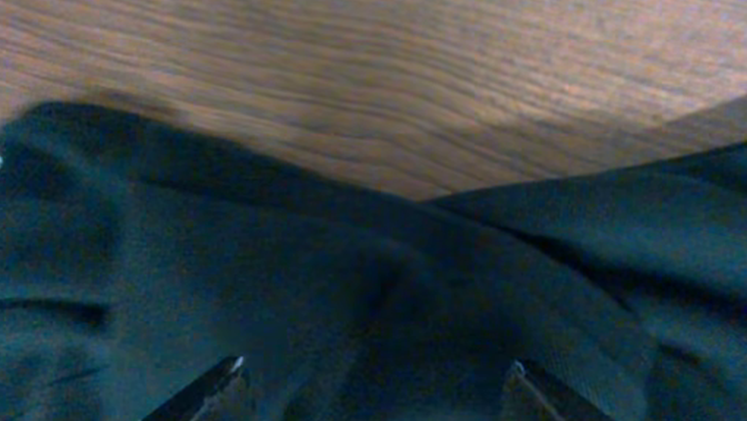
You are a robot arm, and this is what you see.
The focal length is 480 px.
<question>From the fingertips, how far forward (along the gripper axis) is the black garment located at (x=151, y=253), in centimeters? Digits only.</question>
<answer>5.8</answer>
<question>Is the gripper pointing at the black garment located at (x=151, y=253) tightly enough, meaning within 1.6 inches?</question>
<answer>no</answer>
